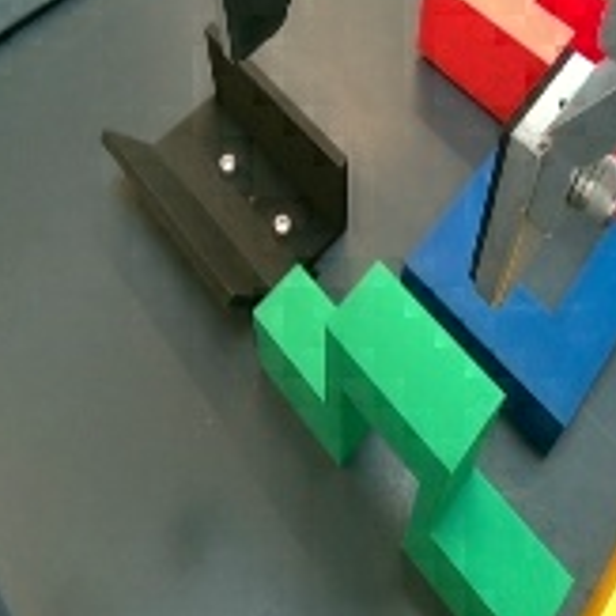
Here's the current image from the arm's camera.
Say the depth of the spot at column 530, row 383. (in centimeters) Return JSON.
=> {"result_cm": 28.0}
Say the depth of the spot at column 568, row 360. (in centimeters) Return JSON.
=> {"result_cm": 28.4}
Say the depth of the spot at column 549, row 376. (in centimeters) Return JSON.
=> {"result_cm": 28.1}
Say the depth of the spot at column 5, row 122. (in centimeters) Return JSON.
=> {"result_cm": 40.0}
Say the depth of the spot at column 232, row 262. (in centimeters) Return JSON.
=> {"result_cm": 32.6}
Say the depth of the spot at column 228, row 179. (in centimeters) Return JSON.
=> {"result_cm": 36.5}
